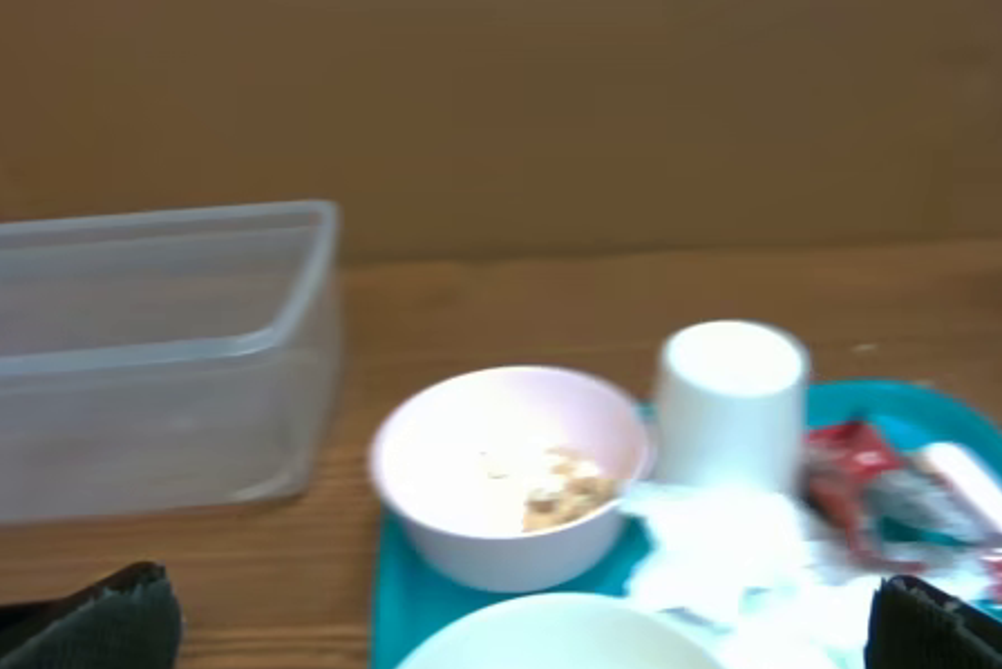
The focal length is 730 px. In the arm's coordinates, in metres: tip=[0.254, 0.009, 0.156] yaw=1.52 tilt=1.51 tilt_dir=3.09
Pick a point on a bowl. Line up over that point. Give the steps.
Bowl: at (495, 410)
Where the gripper would land: below the picture
Gap right in the picture ≈ -0.021 m
Gap up in the picture ≈ 0.238 m
Picture right, in the arm's axes = (cos(yaw), sin(yaw)) = (cos(1.52), sin(1.52)) = (0.051, 0.999)
Picture up, in the arm's axes = (-sin(yaw), cos(yaw)) = (-0.999, 0.051)
Move = gap right · picture right + gap up · picture up = -0.021 · (0.051, 0.999) + 0.238 · (-0.999, 0.051) = (-0.239, -0.009) m
Goal = tip + move = (0.254, 0.009) + (-0.239, -0.009) = (0.015, 0.000) m
Length of the move = √((-0.239)² + (-0.009)²) = 0.239 m
Lined up before moving (within 0.02 m)? 0.239 ≥ 0.02, so no
